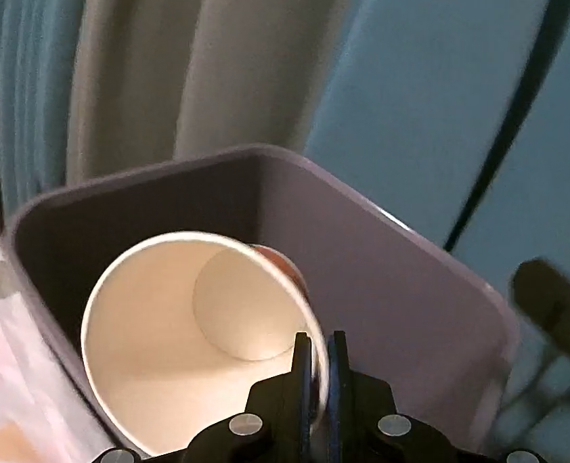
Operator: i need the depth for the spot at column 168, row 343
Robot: 0.137 m
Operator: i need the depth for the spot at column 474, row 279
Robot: 0.257 m
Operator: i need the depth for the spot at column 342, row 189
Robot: 0.303 m
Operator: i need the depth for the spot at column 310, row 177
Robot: 0.314 m
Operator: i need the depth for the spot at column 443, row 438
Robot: 0.068 m
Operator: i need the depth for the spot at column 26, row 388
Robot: 0.149 m
